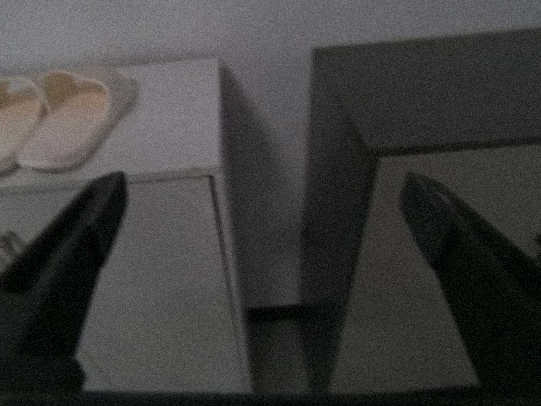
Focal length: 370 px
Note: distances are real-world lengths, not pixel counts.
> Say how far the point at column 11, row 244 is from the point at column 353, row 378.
0.715 meters
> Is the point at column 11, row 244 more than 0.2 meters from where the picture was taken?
yes
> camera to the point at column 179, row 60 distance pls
0.587 meters
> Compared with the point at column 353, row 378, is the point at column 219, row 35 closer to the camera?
yes
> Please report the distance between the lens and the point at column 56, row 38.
0.535 meters
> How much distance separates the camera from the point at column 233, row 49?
0.588 meters
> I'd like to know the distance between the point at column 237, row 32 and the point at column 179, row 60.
0.103 meters
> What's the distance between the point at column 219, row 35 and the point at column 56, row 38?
0.248 meters
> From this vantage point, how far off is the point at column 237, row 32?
0.573 meters
